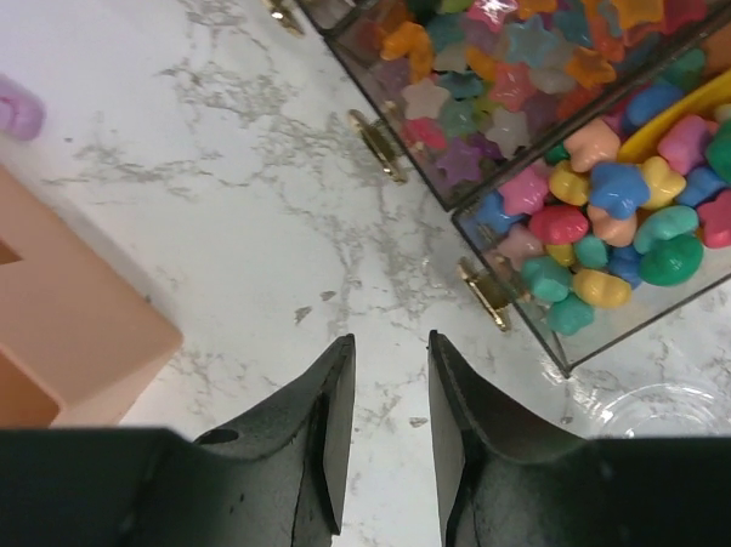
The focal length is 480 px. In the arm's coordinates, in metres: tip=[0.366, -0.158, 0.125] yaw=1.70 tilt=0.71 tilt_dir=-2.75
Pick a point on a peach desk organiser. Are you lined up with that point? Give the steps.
Peach desk organiser: pixel (85, 343)
Going straight down, the gripper lands at: (438, 279)
Error right in the picture ≈ -0.171 m
Error up in the picture ≈ -0.027 m
Picture right, in the arm's axes = (cos(yaw), sin(yaw)) = (cos(1.70), sin(1.70)) = (-0.129, 0.992)
Picture up, in the arm's axes = (-sin(yaw), cos(yaw)) = (-0.992, -0.129)
Move = error right × picture right + error up × picture up = -0.171 × (-0.129, 0.992) + (-0.027) × (-0.992, -0.129) = (0.049, -0.166) m
Goal = tip + move = (0.366, -0.158) + (0.049, -0.166) = (0.415, -0.324) m
Distance to move = √(0.049² + (-0.166)²) = 0.173 m
Lined up (within 0.02 m)? 0.173 ≥ 0.02, so no
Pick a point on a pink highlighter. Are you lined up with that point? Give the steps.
Pink highlighter: pixel (22, 113)
Going straight down, the gripper lands at: (438, 279)
Error right in the picture ≈ -0.231 m
Error up in the picture ≈ 0.092 m
Picture right, in the arm's axes = (cos(yaw), sin(yaw)) = (cos(1.70), sin(1.70)) = (-0.129, 0.992)
Picture up, in the arm's axes = (-sin(yaw), cos(yaw)) = (-0.992, -0.129)
Move = error right × picture right + error up × picture up = -0.231 × (-0.129, 0.992) + 0.092 × (-0.992, -0.129) = (-0.061, -0.241) m
Goal = tip + move = (0.366, -0.158) + (-0.061, -0.241) = (0.305, -0.399) m
Distance to move = √((-0.061)² + (-0.241)²) = 0.249 m
Lined up (within 0.02 m)? 0.249 ≥ 0.02, so no
